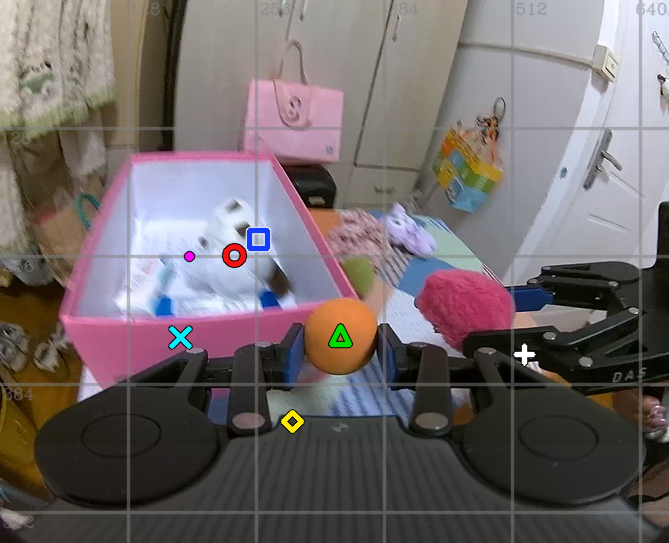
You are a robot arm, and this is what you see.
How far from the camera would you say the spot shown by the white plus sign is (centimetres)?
approx. 14.0 centimeters

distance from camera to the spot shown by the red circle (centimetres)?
approx. 30.9 centimeters

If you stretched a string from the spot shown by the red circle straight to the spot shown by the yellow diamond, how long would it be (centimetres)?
approx. 26.9 centimeters

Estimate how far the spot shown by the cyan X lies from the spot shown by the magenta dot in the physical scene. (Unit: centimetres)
approx. 22.3 centimeters

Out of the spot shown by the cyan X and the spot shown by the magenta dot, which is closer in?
the spot shown by the cyan X

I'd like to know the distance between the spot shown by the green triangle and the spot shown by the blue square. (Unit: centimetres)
approx. 24.8 centimeters

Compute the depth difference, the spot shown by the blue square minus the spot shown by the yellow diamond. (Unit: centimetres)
approx. 29.3 centimeters

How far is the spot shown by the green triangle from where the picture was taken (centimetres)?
approx. 13.1 centimeters

